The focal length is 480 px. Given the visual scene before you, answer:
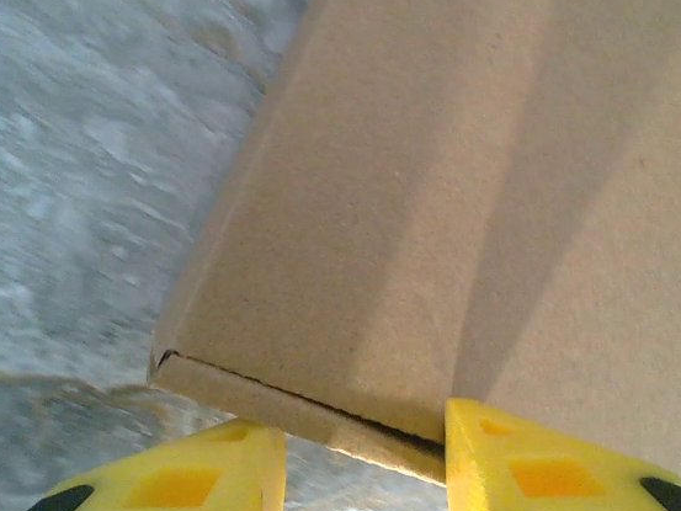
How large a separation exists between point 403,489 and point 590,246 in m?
0.083

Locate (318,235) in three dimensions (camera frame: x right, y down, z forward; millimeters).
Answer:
(-4, -4, 88)

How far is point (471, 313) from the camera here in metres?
0.094

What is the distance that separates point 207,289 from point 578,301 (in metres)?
0.075

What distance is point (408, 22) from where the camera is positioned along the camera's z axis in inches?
3.76

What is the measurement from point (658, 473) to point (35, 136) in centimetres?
12.8

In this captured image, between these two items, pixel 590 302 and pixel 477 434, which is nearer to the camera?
pixel 477 434

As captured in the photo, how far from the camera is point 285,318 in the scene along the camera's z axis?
0.084 m

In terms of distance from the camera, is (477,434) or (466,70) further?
(466,70)

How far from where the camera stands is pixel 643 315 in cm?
10.6

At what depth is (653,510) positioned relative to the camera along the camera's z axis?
0.055 m

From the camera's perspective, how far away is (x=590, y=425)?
10.2 cm

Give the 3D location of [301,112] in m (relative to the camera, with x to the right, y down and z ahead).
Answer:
(-0.007, -0.027, 0.091)

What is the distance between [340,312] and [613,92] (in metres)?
0.080

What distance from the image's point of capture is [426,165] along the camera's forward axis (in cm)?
9.4

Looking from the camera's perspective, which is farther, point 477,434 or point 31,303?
point 31,303

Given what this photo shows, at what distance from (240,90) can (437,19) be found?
50 mm

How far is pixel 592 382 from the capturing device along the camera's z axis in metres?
0.102

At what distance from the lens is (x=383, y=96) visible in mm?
94

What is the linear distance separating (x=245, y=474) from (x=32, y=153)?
8.3cm

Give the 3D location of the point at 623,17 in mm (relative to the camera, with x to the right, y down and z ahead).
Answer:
(66, -55, 109)
